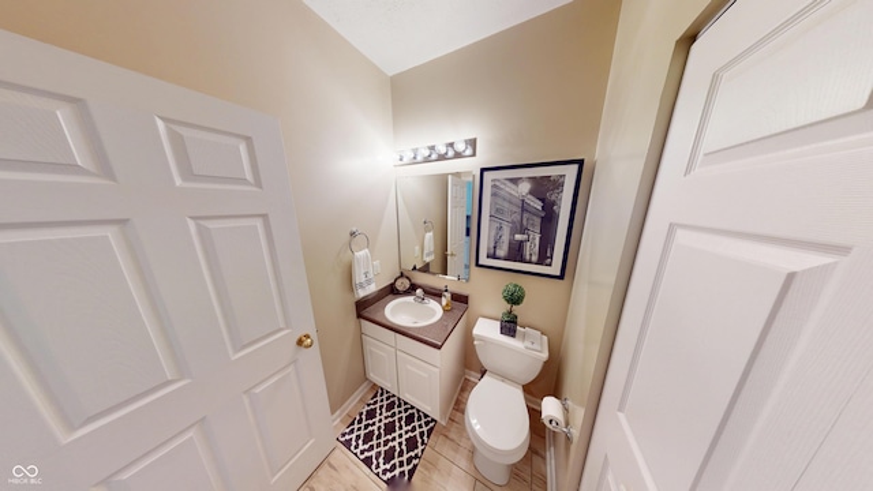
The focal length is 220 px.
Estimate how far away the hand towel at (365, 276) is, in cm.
153.9
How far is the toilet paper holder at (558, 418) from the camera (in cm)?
97.5
